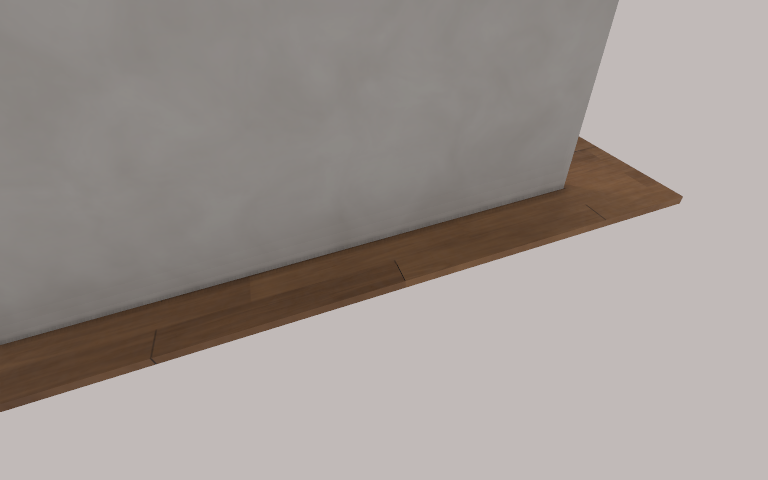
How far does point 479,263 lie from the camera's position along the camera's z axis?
1.91 meters

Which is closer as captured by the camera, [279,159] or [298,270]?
[279,159]

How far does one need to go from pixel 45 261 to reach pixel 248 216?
84.2 cm

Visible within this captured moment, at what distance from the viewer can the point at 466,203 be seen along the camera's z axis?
209.3 cm

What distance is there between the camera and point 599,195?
2193 mm

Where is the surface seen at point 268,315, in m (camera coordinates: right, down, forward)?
(-0.549, 0.359, 1.716)

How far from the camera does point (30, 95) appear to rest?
117.8cm

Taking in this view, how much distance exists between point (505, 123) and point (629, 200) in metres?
0.96

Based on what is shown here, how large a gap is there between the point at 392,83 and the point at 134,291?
1.57m

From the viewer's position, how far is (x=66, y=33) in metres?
1.11

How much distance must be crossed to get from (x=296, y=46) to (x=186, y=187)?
29.00 inches

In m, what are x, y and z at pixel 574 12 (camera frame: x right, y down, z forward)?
(0.835, -0.997, 1.581)

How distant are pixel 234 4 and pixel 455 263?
4.661 feet

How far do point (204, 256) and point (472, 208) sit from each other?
1474 millimetres

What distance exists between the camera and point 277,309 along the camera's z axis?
1738 millimetres

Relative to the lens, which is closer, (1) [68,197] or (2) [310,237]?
(1) [68,197]

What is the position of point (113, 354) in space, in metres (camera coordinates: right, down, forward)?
(-1.217, 0.515, 1.623)

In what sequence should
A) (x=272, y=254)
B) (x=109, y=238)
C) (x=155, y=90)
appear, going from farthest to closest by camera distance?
(x=272, y=254)
(x=109, y=238)
(x=155, y=90)

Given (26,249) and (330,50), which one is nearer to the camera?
(330,50)

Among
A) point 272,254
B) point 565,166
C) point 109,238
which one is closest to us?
point 109,238

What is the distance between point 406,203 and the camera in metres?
1.95

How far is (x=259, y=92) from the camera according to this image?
1.39 m

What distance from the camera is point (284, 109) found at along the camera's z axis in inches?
57.21
